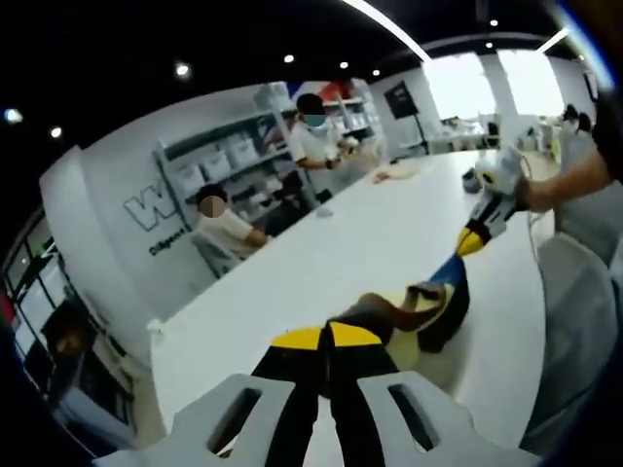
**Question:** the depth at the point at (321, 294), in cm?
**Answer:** 56.1

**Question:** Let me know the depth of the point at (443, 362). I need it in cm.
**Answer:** 26.0

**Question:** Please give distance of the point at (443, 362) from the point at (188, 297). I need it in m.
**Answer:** 2.733

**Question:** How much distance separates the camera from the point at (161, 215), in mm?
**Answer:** 2013

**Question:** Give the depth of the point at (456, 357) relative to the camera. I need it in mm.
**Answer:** 254

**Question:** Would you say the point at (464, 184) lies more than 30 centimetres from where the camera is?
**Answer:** Yep

